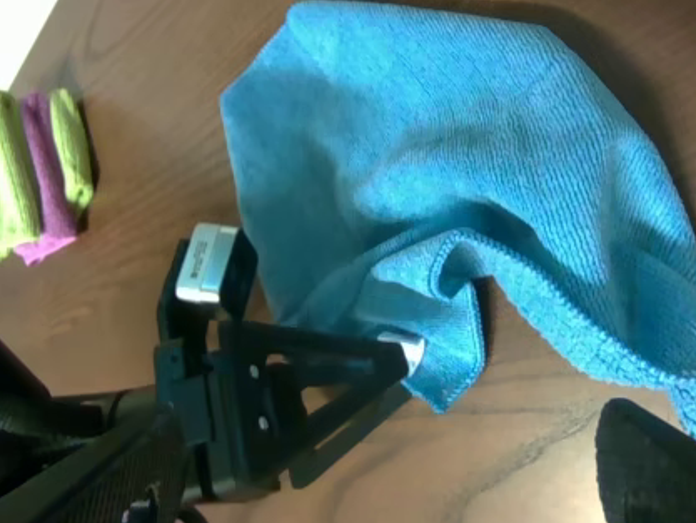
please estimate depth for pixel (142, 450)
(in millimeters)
Pixel (142, 450) sits about 91 millimeters away.
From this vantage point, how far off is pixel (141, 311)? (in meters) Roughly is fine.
0.50 meters, roughly.
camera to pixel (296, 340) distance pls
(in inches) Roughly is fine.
Maybe 9 inches.
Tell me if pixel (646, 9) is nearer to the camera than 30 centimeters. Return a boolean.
True
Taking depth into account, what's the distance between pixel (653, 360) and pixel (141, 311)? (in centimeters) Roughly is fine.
It comes to 44 centimeters.
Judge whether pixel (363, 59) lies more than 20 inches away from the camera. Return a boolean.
False
